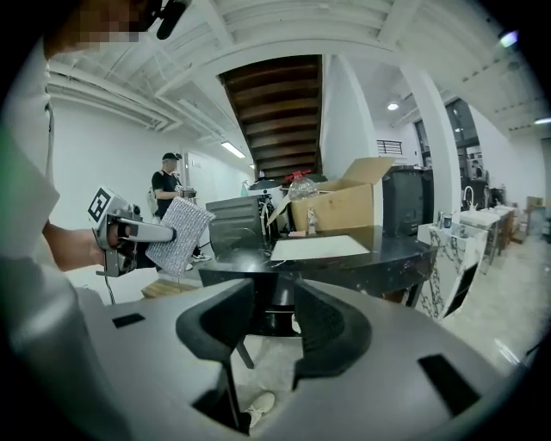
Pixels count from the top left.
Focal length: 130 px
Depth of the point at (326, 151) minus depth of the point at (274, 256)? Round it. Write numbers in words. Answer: one hundred fifty-nine centimetres
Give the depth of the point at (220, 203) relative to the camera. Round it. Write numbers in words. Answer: one hundred six centimetres
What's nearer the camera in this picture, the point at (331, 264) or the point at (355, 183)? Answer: the point at (331, 264)
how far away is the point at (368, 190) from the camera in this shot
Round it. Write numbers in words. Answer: seventy-four centimetres
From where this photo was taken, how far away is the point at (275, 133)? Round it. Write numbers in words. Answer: two hundred one centimetres
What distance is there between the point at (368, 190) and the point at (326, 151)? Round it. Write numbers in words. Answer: one hundred seventy-eight centimetres
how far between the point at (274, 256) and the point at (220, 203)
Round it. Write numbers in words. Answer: seventy-five centimetres
